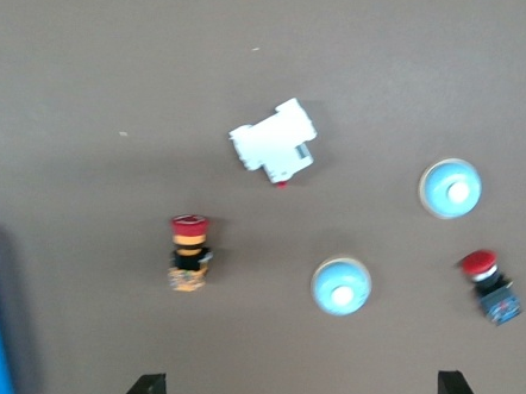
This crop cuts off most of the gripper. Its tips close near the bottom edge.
The blue dome-shaped bell located at (450, 185) is located 0.351 meters from the end effector's fingertips.
